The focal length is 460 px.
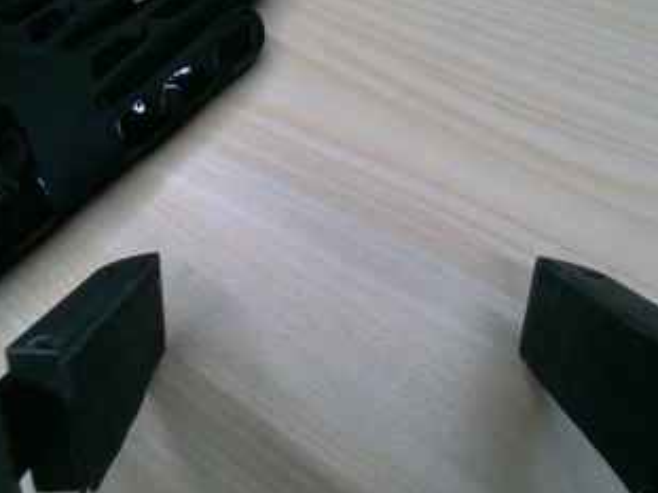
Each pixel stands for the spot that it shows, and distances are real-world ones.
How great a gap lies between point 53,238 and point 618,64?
7.08 inches

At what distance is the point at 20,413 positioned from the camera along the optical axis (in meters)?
0.06

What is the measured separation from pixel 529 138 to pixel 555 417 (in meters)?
0.08

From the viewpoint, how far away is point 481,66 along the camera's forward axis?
0.500ft

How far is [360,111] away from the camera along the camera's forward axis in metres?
0.14

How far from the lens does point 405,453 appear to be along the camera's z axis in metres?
0.10

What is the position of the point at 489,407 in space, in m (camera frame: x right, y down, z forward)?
(0.035, 0.035, 0.101)

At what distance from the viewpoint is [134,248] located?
4.45 inches

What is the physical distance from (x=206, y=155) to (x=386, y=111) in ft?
0.18

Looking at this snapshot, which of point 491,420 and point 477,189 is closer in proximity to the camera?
point 491,420

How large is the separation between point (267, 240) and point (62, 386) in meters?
0.07

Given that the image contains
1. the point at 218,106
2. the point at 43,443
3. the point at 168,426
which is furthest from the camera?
the point at 218,106

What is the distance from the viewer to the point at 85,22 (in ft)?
0.42

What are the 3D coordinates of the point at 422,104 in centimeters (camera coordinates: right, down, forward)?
(2.8, -4.3, 14.3)

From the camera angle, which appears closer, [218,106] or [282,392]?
[282,392]

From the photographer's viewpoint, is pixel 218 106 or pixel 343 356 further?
pixel 218 106

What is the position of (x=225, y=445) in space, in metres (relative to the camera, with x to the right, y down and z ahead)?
(-0.021, 0.041, 0.093)

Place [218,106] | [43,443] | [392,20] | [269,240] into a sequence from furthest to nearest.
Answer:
1. [392,20]
2. [218,106]
3. [269,240]
4. [43,443]

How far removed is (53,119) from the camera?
11.3cm

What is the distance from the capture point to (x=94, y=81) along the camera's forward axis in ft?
0.39

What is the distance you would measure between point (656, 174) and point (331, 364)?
10.7 cm

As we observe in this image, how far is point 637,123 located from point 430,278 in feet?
0.28

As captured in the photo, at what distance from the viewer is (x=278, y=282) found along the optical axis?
0.11 meters
